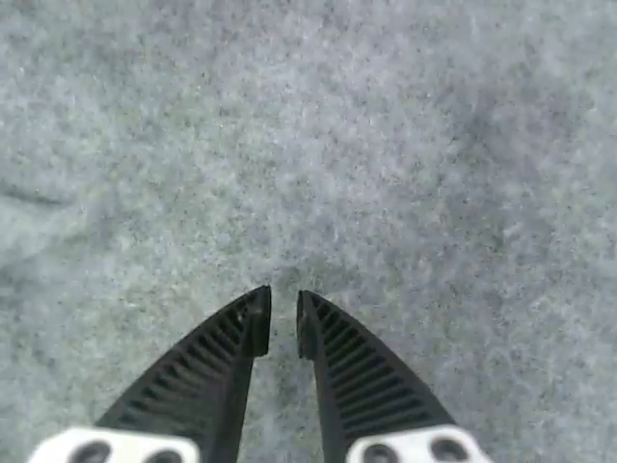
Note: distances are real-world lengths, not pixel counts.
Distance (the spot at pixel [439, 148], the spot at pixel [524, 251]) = 1.8 in
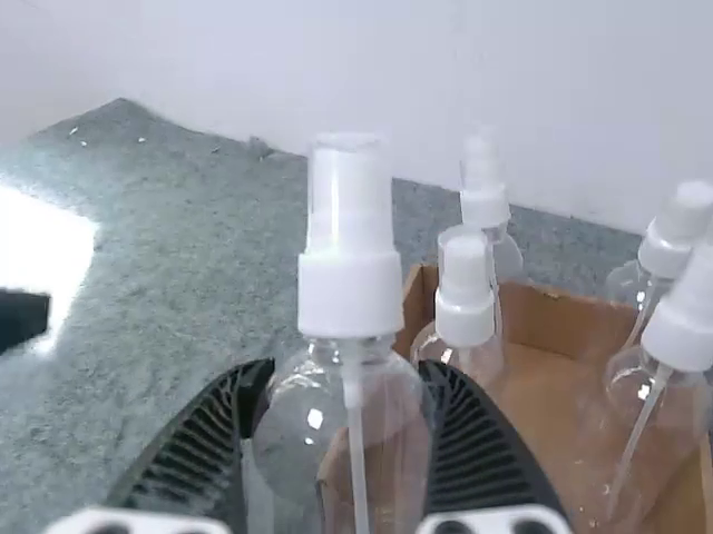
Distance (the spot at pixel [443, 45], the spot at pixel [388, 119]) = 4.1 in
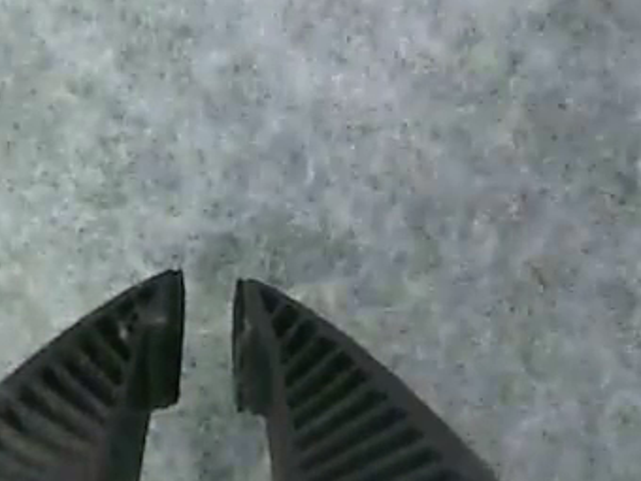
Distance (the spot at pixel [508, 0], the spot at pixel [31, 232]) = 3.5 in
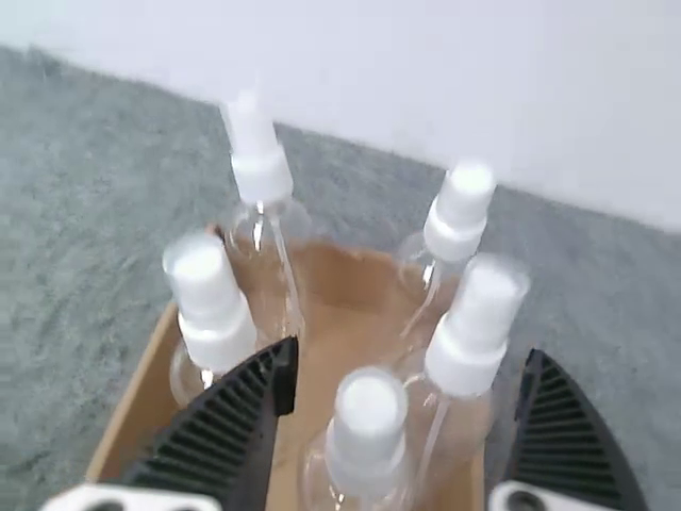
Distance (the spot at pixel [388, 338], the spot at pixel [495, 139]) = 9.4 in
